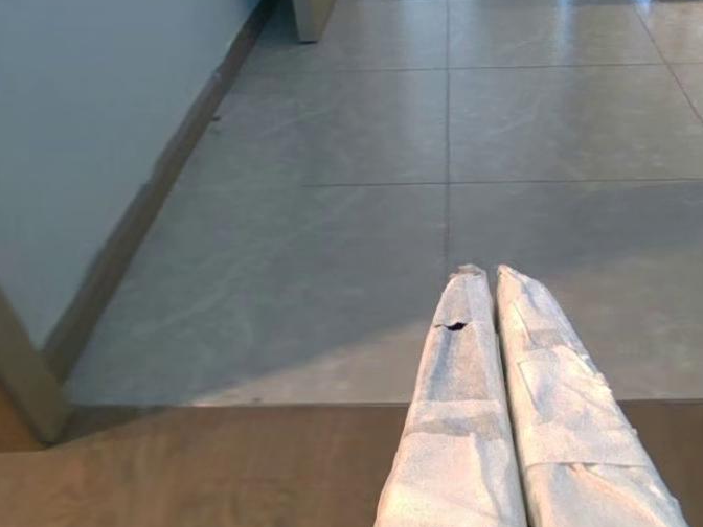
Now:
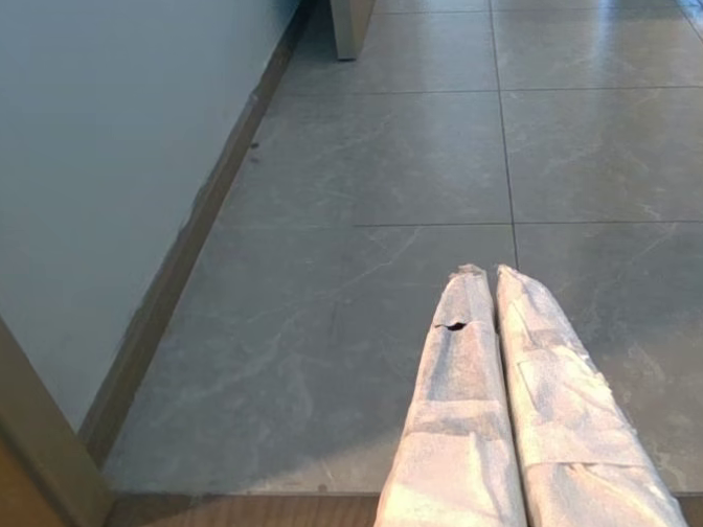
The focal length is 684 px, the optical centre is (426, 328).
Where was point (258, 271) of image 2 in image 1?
[212, 225]
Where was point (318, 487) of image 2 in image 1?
[253, 400]
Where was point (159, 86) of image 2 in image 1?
[118, 54]
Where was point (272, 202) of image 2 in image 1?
[229, 167]
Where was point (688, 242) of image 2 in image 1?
[606, 197]
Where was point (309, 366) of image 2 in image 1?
[252, 303]
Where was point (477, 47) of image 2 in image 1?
[431, 31]
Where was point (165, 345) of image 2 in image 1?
[124, 288]
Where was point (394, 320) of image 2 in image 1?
[332, 265]
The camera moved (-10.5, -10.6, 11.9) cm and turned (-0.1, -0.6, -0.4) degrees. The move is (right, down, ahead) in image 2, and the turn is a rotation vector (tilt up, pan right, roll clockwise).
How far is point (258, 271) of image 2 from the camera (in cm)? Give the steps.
Same point in image 1: (212, 225)
Lens distortion: small
Without the rotation = (212, 225) rotated by (0.1, 0.6, 0.4) degrees = (221, 223)
Disparity in y = 223 - 271 = -48 px
Pixels from centre = 223 - 328 = -105 px
Depth = (focal length * move down - pixels from centre * move ahead) / disparity = (684 * (-10.6) - (-105) * 11.9) / (-48) = (-7250.4 - (-1249.5)) / (-48) = -6000.9 / (-48) = 125.0 cm
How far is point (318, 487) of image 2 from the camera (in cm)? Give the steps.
Same point in image 1: (253, 400)
Lens distortion: small
Without the rotation = (253, 400) rotated by (0.1, 0.6, 0.4) degrees = (260, 397)
Disparity in y = 397 - 487 = -90 px
Pixels from centre = 397 - 328 = 69 px
Depth = (focal length * move down - pixels from centre * move ahead) / disparity = (684 * (-10.6) - 69 * 11.9) / (-90) = (-7250.4 - 821.1) / (-90) = -8071.5 / (-90) = 89.7 cm
